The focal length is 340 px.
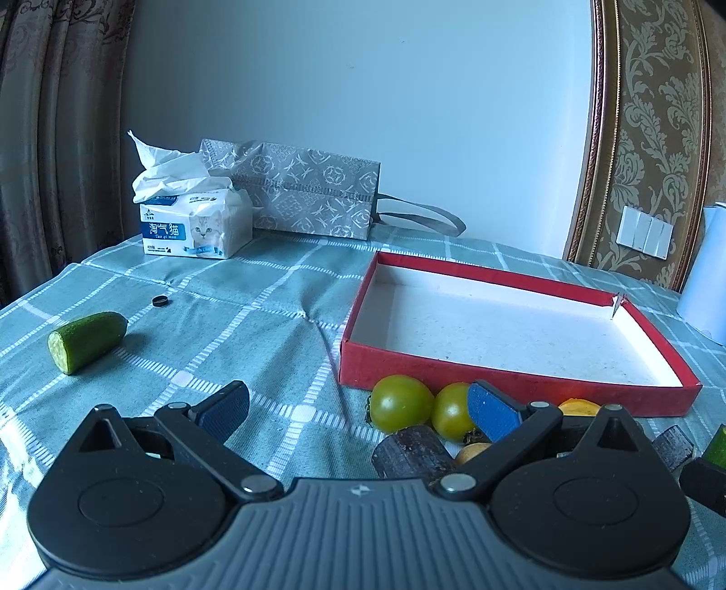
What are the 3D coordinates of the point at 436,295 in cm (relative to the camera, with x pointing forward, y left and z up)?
(35.0, -8.0, 0.8)

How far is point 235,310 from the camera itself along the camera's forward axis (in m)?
0.280

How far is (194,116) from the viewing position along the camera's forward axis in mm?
725

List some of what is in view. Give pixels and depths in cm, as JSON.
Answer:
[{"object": "shallow red cardboard tray", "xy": [513, 384], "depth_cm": 18.8}, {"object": "checked green tablecloth", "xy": [282, 291], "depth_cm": 32.2}]

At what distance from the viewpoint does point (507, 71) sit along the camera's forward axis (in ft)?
1.860

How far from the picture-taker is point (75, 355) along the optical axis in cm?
17.1

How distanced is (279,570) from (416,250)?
0.464 meters

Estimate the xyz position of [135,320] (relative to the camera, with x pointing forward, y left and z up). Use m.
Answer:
(0.247, 0.192, -0.015)

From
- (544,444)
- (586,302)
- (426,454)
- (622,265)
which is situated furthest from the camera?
(622,265)

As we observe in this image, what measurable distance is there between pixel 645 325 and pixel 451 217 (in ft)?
1.215

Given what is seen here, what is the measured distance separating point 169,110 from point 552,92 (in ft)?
3.199

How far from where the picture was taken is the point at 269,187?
467 millimetres

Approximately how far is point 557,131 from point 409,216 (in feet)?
1.403

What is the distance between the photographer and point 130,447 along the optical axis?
0.209 ft

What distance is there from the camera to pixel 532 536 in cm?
4.1

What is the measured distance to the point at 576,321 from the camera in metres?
0.327

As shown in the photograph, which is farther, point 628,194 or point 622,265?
point 622,265

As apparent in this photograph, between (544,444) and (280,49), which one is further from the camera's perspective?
(280,49)
